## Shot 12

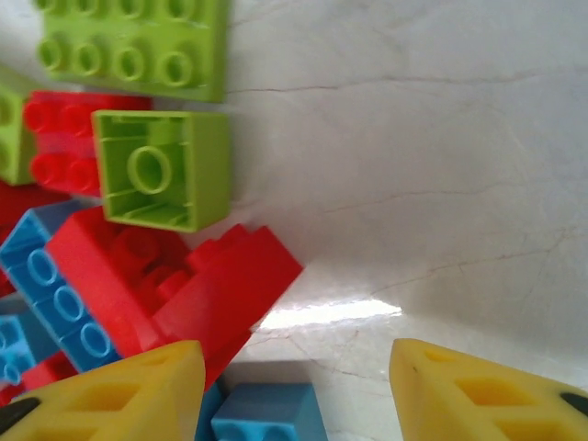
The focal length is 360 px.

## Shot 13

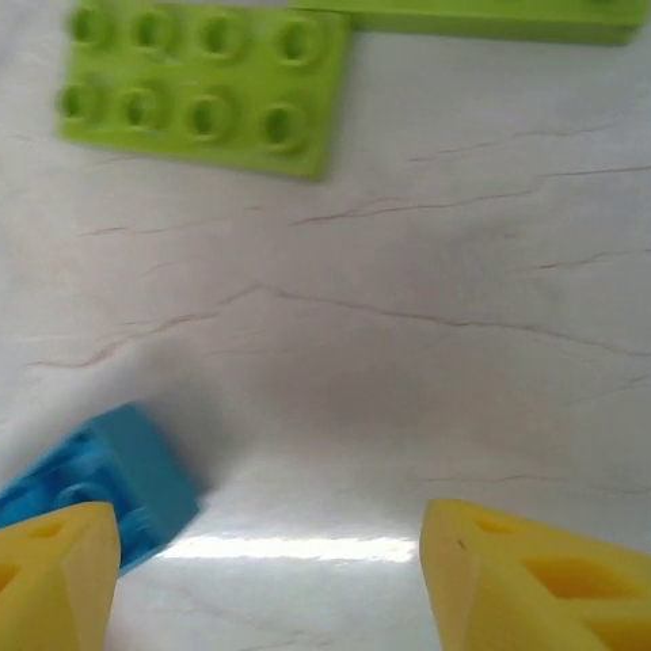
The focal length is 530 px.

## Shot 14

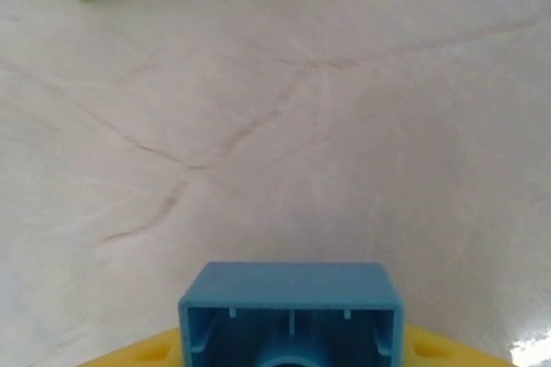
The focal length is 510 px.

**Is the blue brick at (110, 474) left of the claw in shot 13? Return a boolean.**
true

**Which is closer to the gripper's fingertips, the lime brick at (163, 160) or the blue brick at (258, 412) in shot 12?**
the blue brick

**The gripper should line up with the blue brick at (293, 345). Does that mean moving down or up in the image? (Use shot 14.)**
up

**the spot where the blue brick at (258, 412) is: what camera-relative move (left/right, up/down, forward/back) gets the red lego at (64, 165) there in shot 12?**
2.4 inches right, 3.2 inches down, 0.2 inches forward

